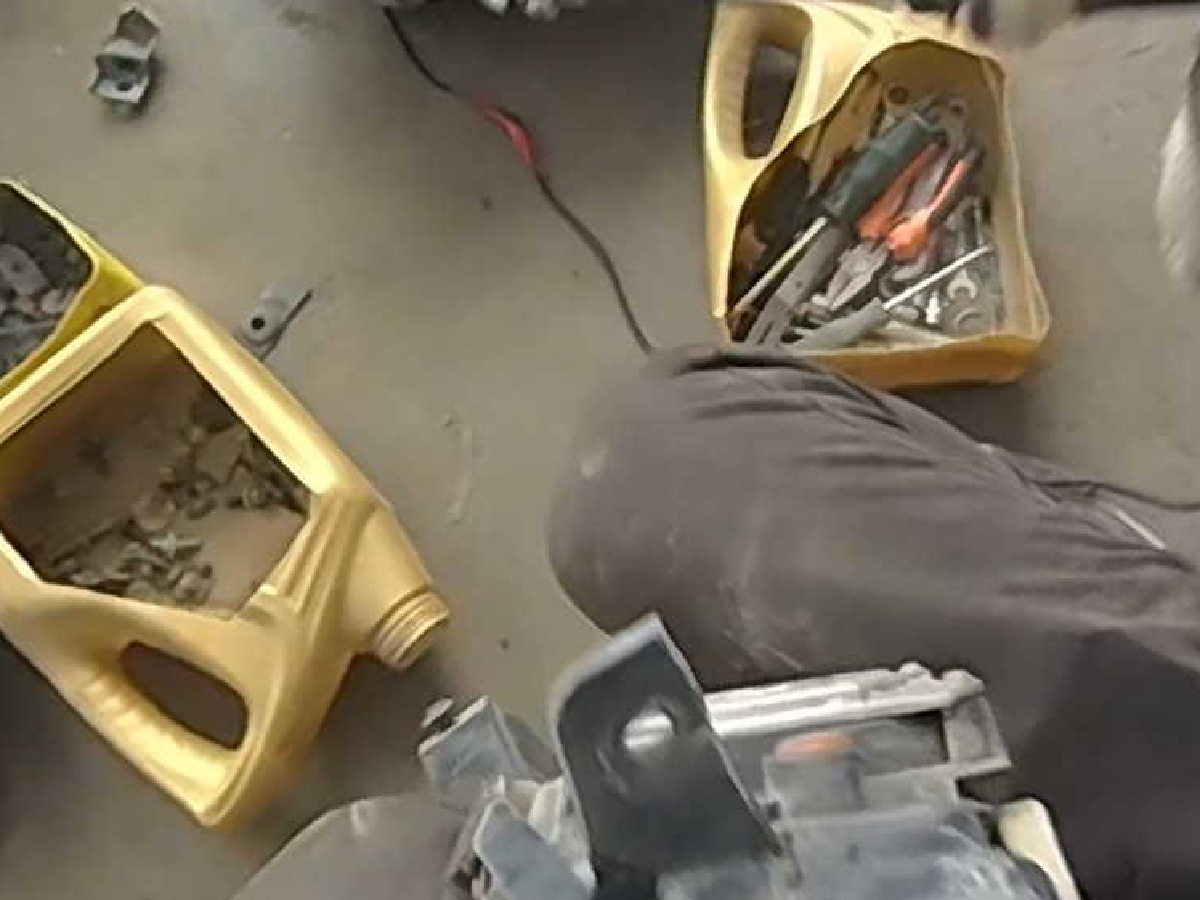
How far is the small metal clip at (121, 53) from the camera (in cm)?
92.8
